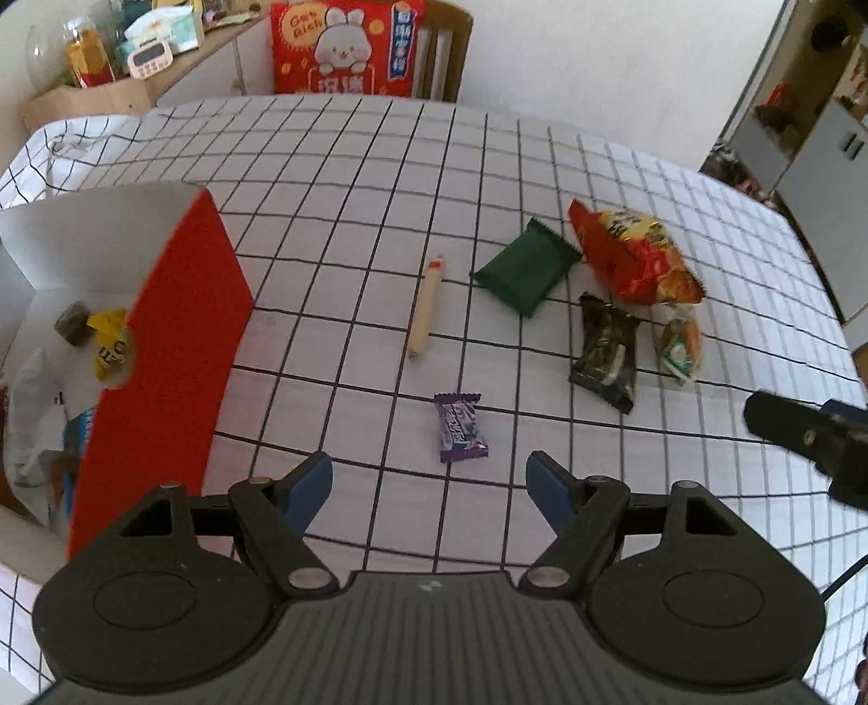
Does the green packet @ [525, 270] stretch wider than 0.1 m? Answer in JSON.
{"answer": false}

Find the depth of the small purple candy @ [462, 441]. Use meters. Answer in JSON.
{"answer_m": 0.228}

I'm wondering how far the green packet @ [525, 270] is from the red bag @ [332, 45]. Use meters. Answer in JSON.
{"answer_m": 0.795}

